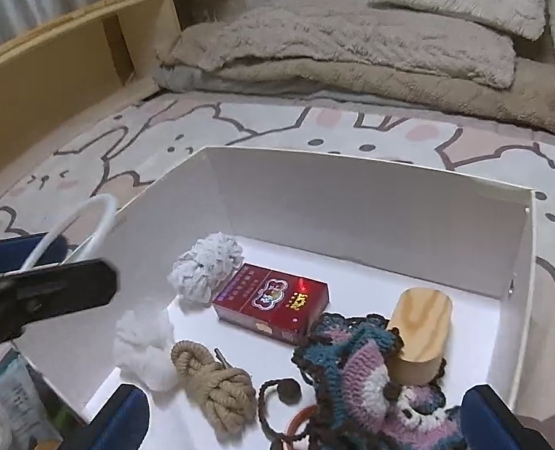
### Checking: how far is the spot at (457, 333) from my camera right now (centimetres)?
27.4

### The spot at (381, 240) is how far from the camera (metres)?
0.325

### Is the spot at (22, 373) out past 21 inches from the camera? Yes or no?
no

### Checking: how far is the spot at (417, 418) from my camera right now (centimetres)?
19.9

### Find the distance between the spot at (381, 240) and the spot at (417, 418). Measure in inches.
6.5

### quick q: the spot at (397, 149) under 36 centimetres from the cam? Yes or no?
no

